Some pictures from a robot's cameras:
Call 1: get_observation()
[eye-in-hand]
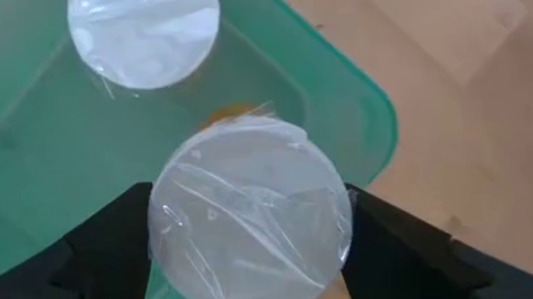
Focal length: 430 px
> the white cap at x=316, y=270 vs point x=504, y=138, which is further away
point x=504, y=138
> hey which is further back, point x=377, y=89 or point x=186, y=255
point x=377, y=89
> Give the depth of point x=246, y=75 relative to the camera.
0.195 m
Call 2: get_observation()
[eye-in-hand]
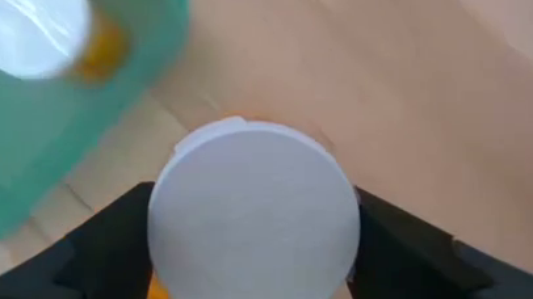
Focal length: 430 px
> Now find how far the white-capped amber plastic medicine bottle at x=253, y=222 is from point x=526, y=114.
0.190 m
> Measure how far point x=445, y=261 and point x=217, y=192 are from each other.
0.041 m
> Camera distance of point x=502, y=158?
0.224 m
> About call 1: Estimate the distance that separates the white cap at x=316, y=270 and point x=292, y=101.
0.113 m
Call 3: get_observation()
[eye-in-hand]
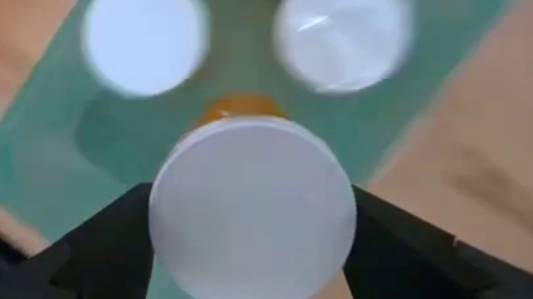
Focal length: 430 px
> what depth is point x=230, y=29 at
0.216 m
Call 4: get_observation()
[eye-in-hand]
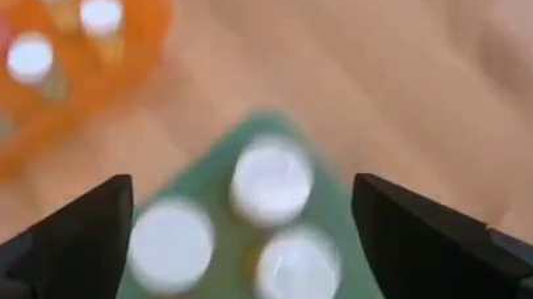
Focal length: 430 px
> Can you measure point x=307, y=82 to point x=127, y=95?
0.140 m
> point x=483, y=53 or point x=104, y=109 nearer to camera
point x=104, y=109
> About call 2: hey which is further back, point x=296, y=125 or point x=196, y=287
point x=296, y=125
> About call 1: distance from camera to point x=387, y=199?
0.219 m
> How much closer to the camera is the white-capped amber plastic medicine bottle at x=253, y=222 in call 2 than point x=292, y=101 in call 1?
0.114 m
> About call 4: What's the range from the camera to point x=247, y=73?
0.330 m
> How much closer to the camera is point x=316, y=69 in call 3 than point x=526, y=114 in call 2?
0.070 m
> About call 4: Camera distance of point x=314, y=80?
0.340 m
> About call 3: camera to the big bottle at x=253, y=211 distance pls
0.092 m
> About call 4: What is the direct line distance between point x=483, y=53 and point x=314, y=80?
0.150 m
